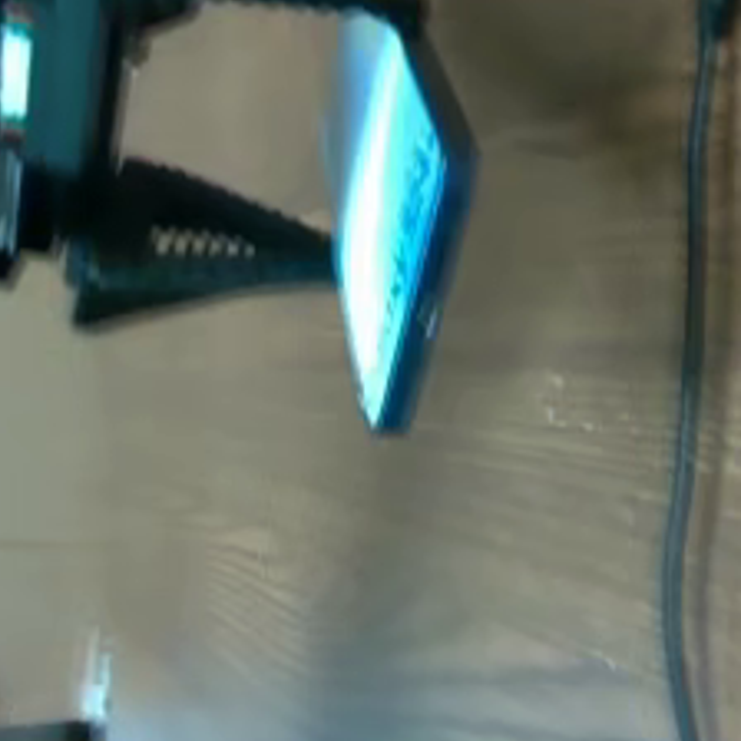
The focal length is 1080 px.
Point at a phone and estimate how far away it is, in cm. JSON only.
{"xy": [398, 124], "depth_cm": 24.2}
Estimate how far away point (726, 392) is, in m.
0.26
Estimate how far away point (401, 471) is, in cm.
42.2
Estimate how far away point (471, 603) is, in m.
0.37
